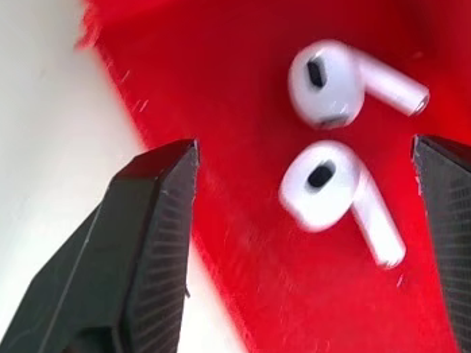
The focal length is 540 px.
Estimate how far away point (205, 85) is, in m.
0.128
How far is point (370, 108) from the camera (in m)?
0.134
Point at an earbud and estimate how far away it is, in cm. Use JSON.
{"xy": [325, 182], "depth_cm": 12.0}
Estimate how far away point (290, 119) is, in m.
0.131
